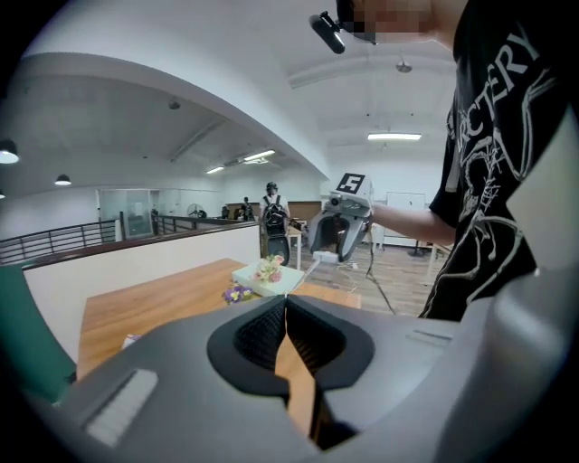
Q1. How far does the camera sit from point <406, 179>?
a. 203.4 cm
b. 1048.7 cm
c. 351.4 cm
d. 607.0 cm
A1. c. 351.4 cm

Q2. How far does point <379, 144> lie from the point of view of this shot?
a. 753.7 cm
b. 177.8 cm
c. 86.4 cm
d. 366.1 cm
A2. d. 366.1 cm

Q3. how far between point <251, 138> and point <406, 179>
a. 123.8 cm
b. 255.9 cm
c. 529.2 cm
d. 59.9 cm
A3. c. 529.2 cm

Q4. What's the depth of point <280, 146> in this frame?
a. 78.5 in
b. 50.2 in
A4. a. 78.5 in

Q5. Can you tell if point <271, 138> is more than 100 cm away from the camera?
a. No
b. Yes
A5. b. Yes

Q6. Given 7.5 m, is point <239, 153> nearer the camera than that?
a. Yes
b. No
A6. a. Yes

